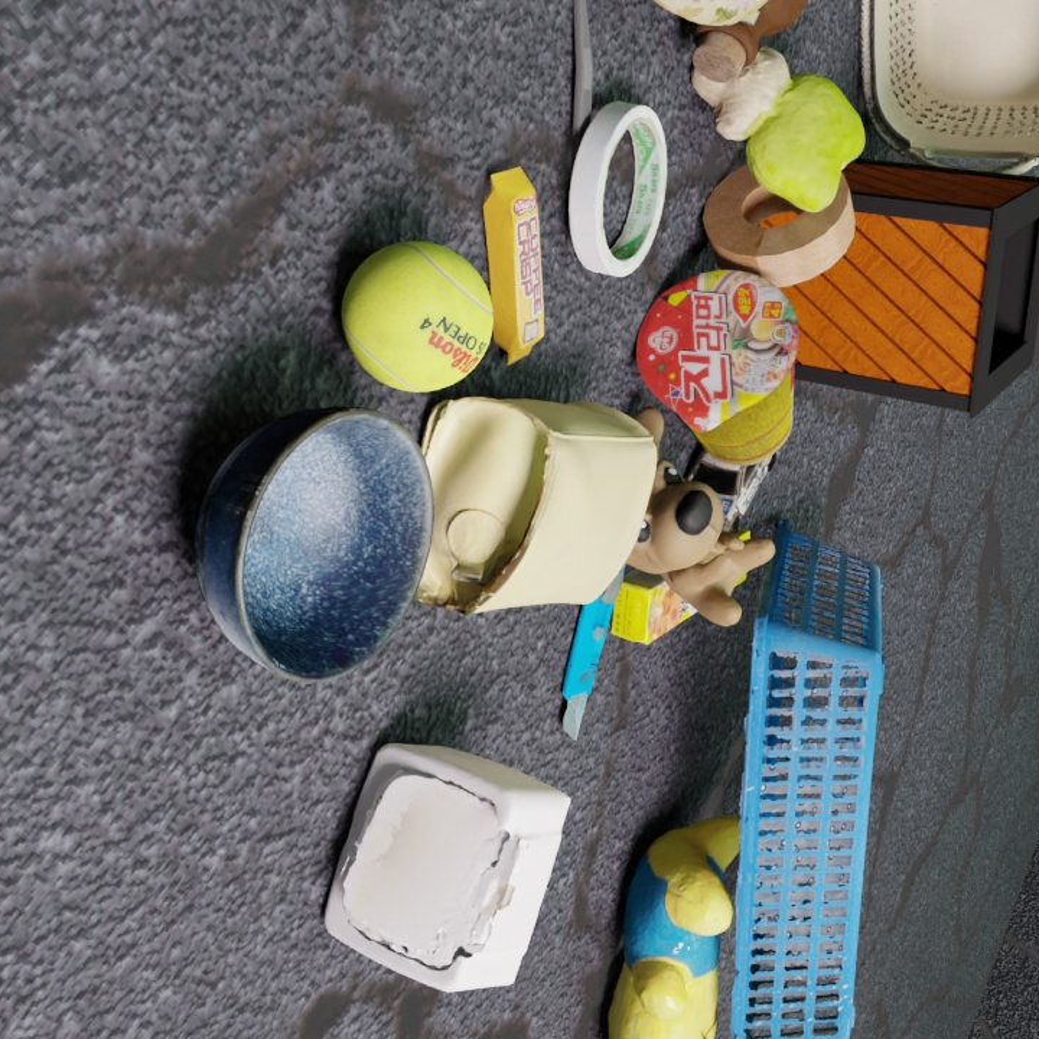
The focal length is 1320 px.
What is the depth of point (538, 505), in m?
0.645
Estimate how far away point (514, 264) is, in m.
0.665
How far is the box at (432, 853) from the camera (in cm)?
65.5
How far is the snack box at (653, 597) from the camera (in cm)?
92.0
